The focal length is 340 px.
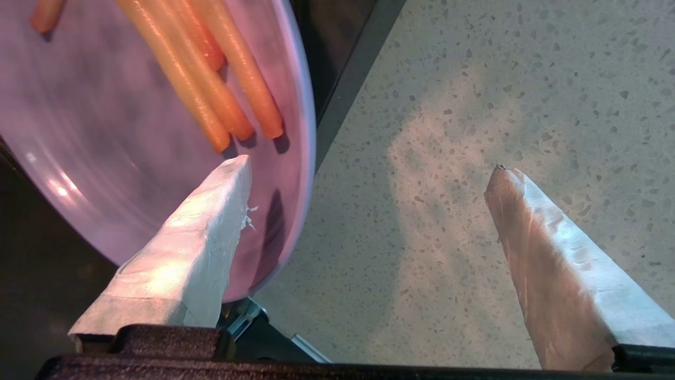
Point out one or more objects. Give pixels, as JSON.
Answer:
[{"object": "plate", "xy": [106, 138]}]

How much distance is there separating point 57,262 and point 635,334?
333 mm

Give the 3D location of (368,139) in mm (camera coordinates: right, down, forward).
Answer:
(17, -31, 199)

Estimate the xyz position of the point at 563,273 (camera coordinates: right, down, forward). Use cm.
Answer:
(5.5, 2.0, 8.2)

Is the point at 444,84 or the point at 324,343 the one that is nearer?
the point at 444,84

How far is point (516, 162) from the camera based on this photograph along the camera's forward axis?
169mm

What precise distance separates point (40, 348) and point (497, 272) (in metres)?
0.298

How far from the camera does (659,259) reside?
0.159m

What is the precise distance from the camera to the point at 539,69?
0.487 ft

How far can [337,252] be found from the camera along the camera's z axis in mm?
245

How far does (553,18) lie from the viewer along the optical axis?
0.138 metres

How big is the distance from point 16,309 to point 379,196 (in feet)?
0.852

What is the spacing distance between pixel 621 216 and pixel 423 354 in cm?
15.8

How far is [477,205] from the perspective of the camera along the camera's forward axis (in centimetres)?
18.8

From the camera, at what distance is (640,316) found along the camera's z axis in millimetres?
69

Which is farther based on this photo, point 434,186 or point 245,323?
point 245,323

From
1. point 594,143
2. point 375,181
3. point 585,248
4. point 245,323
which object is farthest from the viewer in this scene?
point 245,323

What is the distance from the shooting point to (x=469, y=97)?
16.6cm
